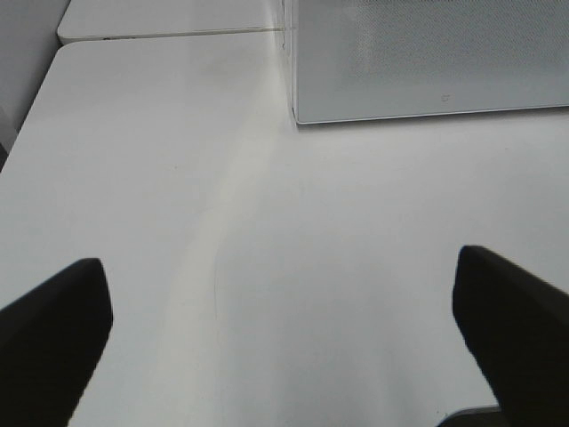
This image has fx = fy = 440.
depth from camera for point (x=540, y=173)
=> The depth is 18.7 inches.
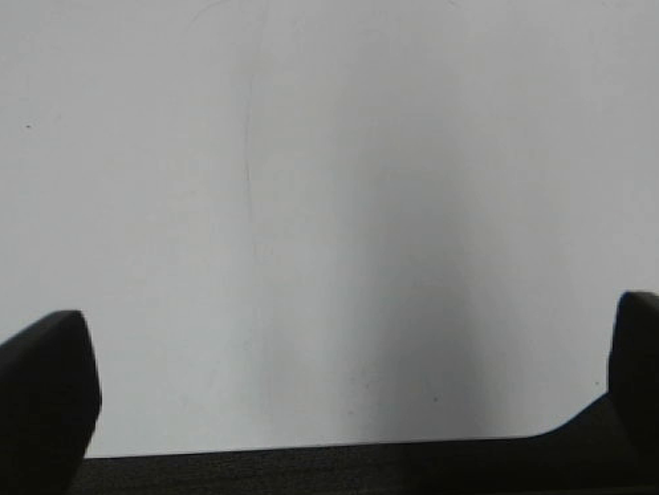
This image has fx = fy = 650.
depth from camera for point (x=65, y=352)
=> The depth is 4.4 inches.
